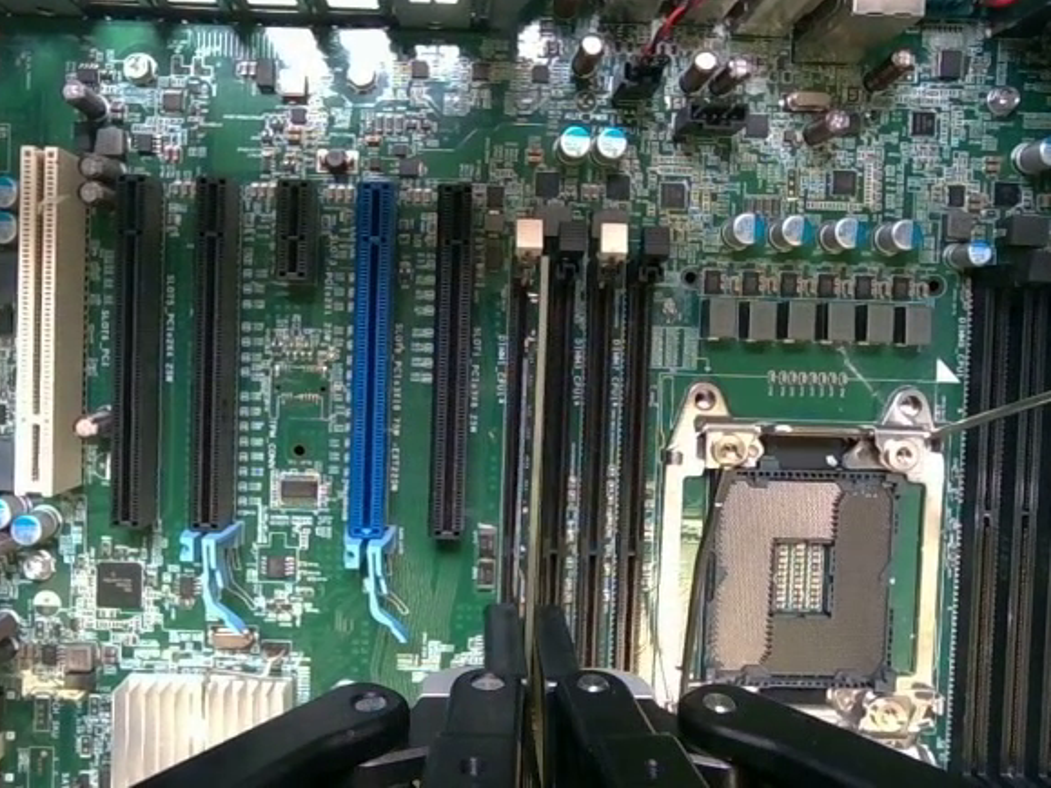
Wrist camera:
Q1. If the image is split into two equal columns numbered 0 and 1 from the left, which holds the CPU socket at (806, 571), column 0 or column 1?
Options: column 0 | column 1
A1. column 1

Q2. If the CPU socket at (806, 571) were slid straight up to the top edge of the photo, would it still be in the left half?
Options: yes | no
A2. no

